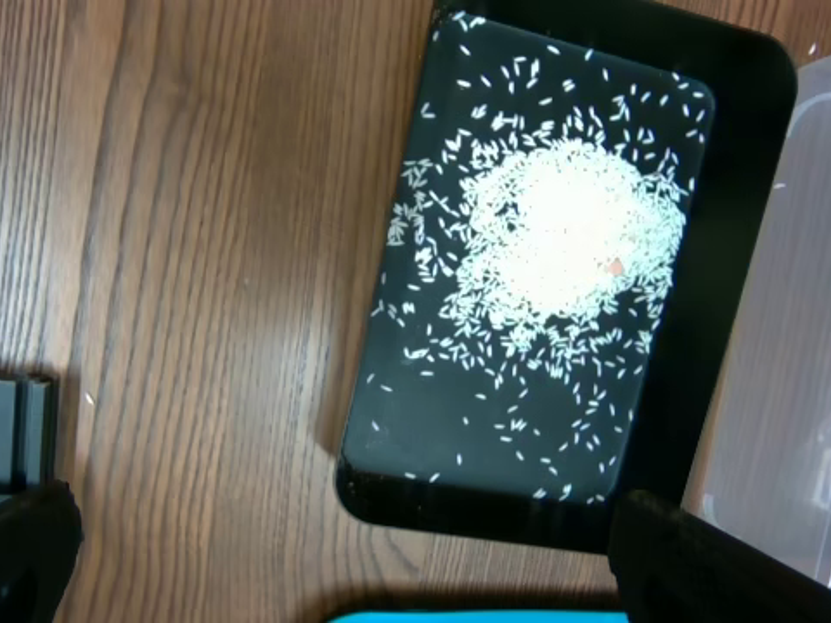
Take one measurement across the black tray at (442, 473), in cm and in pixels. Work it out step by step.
Physical size ≈ 18.4 cm
Edges: (388, 236), (735, 310)
Size in the image = √((735 - 388)² + (310 - 236)²) = 355 px
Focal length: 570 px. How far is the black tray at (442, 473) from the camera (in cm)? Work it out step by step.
Distance from the camera = focal length · physical size / size in the image = 570 · 18.4 / 355 = 29.5 cm
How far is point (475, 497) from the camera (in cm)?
31.8
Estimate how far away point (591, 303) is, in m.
0.313
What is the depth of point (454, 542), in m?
0.326
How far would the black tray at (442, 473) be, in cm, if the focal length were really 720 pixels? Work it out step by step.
Distance from the camera = focal length · physical size / size in the image = 720 · 18.4 / 355 = 37.3 cm
